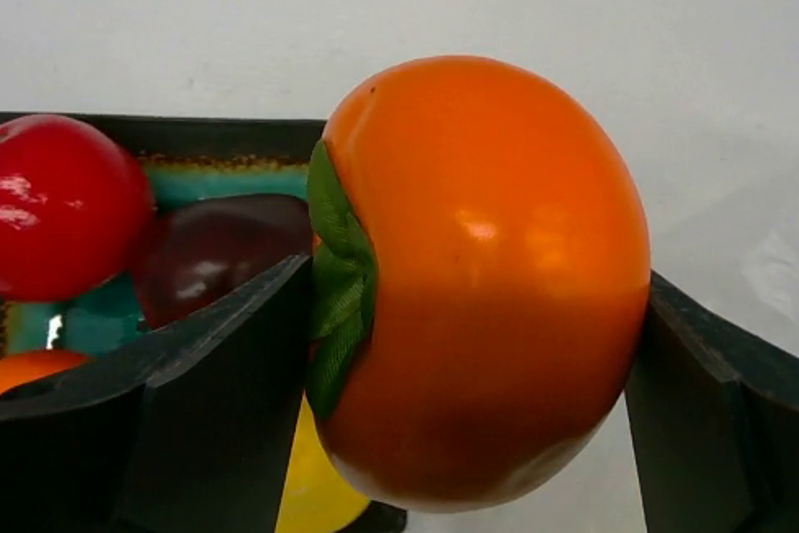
- To drag the orange persimmon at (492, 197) away from the red fruit at (64, 198), should I pull it leftward in the picture?
- no
- In a mirror-image copy of this photo, is the red fruit at (64, 198) to the right or left of the orange persimmon?
- right
- Pulled directly away from the camera, would the orange persimmon lead the way ahead of the red fruit at (64, 198)?
- no
- Switching sharp focus from the red fruit at (64, 198) to the orange persimmon, should the focus distance move nearer or farther?
- nearer
